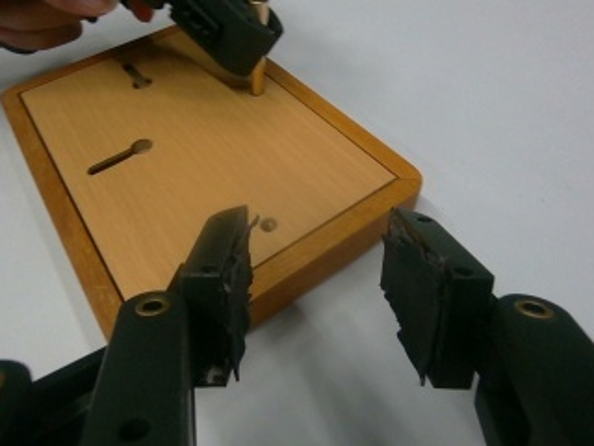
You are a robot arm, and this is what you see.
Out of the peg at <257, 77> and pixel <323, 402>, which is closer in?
Pixel <323, 402>.
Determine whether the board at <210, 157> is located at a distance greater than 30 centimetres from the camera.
No.
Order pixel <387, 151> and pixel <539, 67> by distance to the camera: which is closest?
Pixel <387, 151>.
